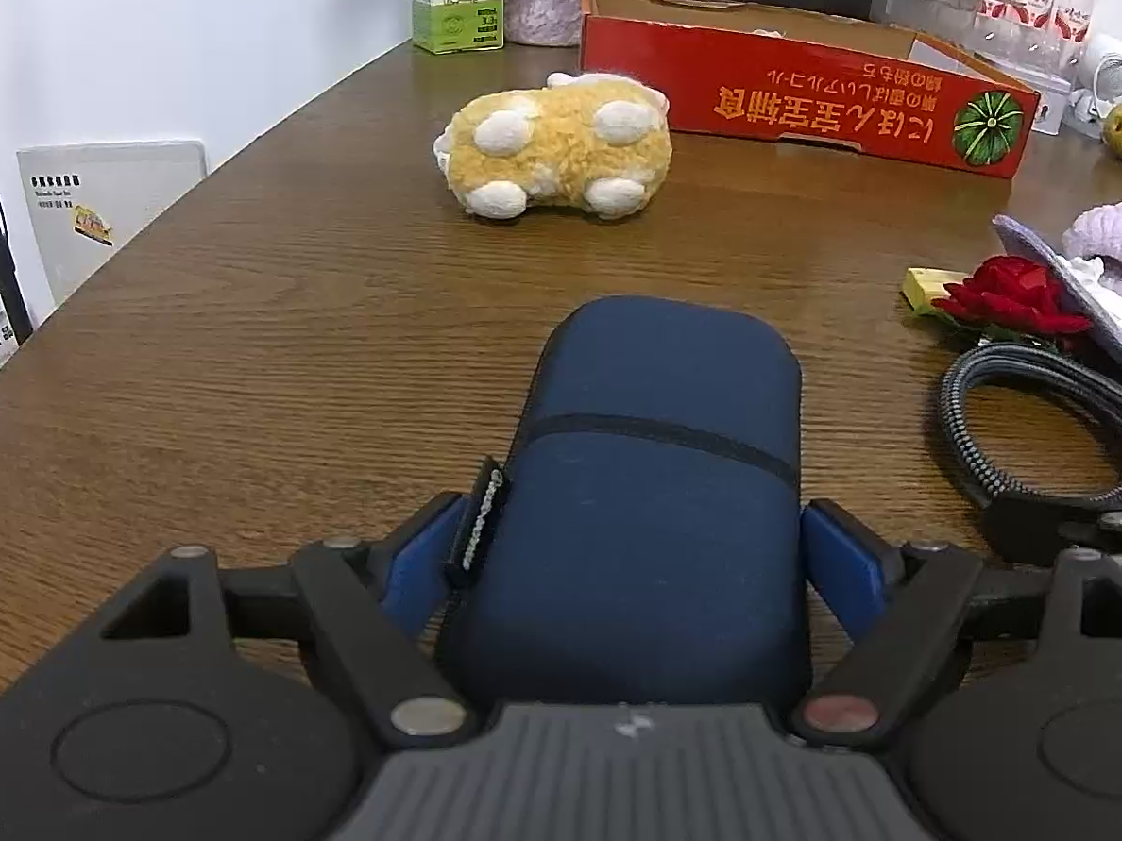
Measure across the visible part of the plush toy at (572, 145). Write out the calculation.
Real span ≈ 10.5 cm
Edge pixels: (433, 147), (670, 145)
Span in the image = √((670 - 433)² + (147 - 145)²) = 237 px
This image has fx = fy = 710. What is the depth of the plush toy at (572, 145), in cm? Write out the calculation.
Distance from the camera = focal length × real span / span in the image = 710 × 10.5 / 237 = 31.5 cm
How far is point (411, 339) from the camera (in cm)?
22.9
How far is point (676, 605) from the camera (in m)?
0.118
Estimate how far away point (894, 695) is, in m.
0.062
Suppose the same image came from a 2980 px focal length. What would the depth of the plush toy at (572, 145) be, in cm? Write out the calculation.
Distance from the camera = focal length × real span / span in the image = 2980 × 10.5 / 237 = 132.0 cm
